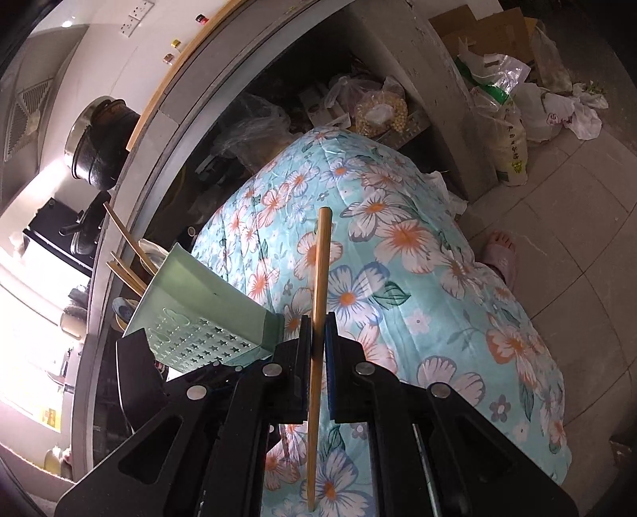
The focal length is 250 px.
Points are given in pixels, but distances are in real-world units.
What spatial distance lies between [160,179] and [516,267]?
882mm

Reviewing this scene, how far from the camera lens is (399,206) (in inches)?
9.05

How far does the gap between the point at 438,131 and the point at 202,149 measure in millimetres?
778

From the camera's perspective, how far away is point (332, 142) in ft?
1.177

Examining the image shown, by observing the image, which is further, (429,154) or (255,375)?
(429,154)

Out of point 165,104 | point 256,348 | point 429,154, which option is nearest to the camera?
point 256,348

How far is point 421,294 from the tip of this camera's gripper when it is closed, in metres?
0.084

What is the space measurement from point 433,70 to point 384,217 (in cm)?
43.8

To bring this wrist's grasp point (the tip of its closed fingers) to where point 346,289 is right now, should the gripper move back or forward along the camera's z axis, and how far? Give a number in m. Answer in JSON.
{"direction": "forward", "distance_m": 0.081}

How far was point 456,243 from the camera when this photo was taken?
25.0cm

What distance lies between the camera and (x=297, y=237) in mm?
288

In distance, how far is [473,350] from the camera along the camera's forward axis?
0.420 feet

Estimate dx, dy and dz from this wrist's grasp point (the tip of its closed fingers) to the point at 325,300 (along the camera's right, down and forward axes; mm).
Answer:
(3, -19, -18)

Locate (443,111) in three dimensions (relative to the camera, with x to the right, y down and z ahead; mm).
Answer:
(299, -355, 434)

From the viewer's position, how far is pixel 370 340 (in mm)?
178

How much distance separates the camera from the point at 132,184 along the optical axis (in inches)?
15.53

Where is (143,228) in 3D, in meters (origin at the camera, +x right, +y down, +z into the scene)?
(-0.454, -0.090, 0.524)

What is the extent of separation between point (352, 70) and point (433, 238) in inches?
28.35

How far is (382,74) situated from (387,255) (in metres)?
0.570

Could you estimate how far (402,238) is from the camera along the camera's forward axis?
202 millimetres

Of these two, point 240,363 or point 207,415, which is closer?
point 207,415

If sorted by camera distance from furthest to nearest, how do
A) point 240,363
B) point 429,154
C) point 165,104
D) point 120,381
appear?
point 429,154 > point 165,104 > point 240,363 > point 120,381

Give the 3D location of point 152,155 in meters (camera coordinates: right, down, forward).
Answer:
(-0.317, -0.209, 0.366)

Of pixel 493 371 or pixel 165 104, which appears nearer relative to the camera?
pixel 493 371

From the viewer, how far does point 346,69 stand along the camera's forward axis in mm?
629

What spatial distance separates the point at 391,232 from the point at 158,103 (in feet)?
1.444

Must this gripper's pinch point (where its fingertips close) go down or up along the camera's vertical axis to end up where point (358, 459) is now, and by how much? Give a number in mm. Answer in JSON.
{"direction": "down", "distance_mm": 108}
